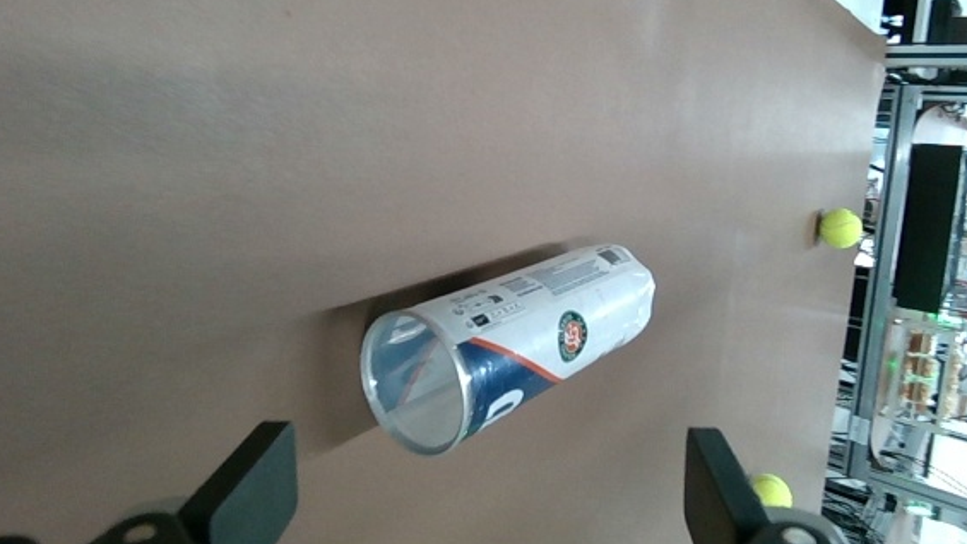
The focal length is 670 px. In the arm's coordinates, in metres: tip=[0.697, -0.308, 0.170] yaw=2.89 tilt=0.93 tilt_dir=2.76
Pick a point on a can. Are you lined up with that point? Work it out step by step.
Can: at (452, 361)
Spot straight below the gripper: (163, 323)
Gap right in the picture ≈ 0.112 m
Gap up in the picture ≈ -0.043 m
Picture right, in the arm's axes = (cos(yaw), sin(yaw)) = (cos(2.89), sin(2.89)) = (-0.969, 0.249)
Picture up, in the arm's axes = (-sin(yaw), cos(yaw)) = (-0.249, -0.969)
Move = gap right · picture right + gap up · picture up = 0.112 · (-0.969, 0.249) + (-0.043) · (-0.249, -0.969) = (-0.098, 0.070) m
New position = tip + move = (0.697, -0.308) + (-0.098, 0.070) = (0.599, -0.238) m
Length of the move = √((-0.098)² + 0.070²) = 0.120 m
Lined up (within 0.02 m)? 0.120 ≥ 0.02, so no
